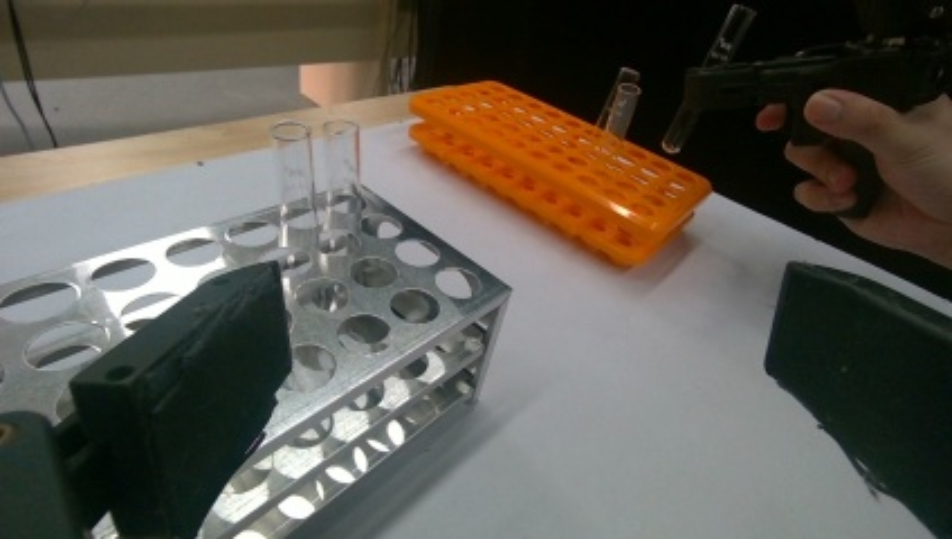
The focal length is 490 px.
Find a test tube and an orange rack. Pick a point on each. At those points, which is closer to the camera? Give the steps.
Test tube: pixel (293, 153), depth ≈ 18.6 cm
Orange rack: pixel (607, 192), depth ≈ 35.3 cm
Depths: 18.6 < 35.3
Answer: test tube
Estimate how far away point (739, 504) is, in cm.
22.5
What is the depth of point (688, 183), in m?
0.391
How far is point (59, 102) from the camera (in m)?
1.794
